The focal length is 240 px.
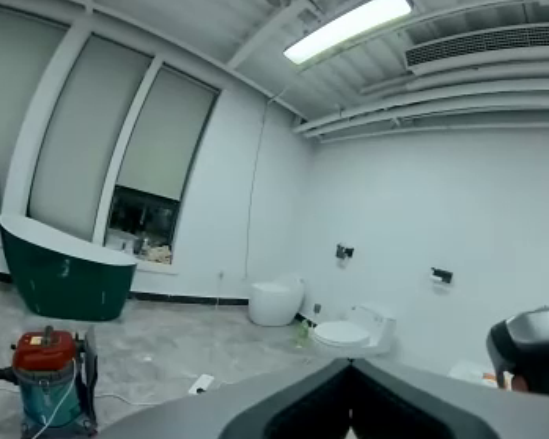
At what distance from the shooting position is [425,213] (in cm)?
188.4

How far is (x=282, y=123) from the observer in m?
3.282

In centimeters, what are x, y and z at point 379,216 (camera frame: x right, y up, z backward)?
(107.5, 4.8, -229.4)

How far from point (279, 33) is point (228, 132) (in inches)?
49.64

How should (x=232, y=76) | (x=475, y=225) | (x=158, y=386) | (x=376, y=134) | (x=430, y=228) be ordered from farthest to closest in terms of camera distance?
(x=232, y=76)
(x=376, y=134)
(x=430, y=228)
(x=475, y=225)
(x=158, y=386)

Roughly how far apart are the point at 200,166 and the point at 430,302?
278.6 centimetres

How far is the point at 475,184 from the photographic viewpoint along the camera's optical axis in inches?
61.11

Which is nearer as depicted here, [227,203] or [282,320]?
[282,320]

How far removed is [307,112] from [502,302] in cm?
322.4

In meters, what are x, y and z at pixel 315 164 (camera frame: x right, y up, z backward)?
(0.570, 0.809, -3.426)

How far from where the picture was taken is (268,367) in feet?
5.739

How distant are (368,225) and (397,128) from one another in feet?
3.778

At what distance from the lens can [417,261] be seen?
182.7cm

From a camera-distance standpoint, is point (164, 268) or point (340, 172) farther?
point (340, 172)

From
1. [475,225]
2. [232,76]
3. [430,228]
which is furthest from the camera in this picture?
[232,76]

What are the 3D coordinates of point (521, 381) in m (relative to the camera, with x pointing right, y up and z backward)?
(0.159, -0.110, -0.081)

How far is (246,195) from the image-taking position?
3.121 m

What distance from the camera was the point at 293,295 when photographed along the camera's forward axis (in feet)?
8.912

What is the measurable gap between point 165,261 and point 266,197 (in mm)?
1460

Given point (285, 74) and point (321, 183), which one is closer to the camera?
point (285, 74)

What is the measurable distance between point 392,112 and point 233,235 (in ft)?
7.577

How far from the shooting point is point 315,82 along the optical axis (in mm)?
2682

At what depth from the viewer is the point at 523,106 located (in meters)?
1.203
